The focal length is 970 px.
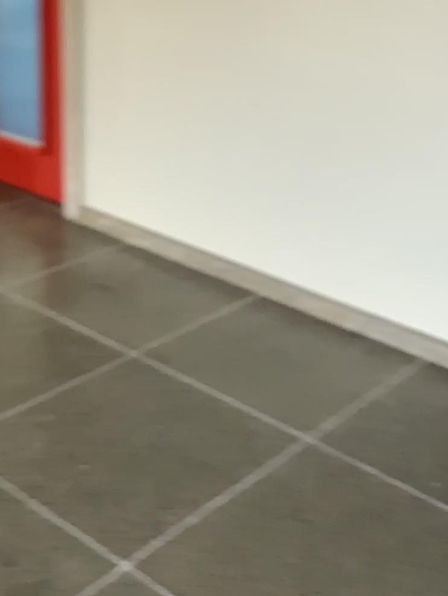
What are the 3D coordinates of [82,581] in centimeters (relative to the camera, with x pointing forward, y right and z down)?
(212, -30, 60)

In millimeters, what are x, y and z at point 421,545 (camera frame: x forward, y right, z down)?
(2284, 454, 567)

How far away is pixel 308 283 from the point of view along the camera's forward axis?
3.39 metres

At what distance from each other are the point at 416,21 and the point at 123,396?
4.58ft

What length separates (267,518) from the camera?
235 cm

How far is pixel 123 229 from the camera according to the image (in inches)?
155

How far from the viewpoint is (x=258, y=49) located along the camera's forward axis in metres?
3.25

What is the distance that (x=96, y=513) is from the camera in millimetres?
2327

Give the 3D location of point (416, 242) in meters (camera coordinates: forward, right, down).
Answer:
(3.07, 0.61, -0.17)

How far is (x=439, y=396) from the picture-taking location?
2.90 meters

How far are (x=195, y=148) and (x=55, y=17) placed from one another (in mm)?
819

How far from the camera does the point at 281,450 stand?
103 inches

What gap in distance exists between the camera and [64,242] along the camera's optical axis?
382cm

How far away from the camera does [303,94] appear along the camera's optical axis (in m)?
3.18
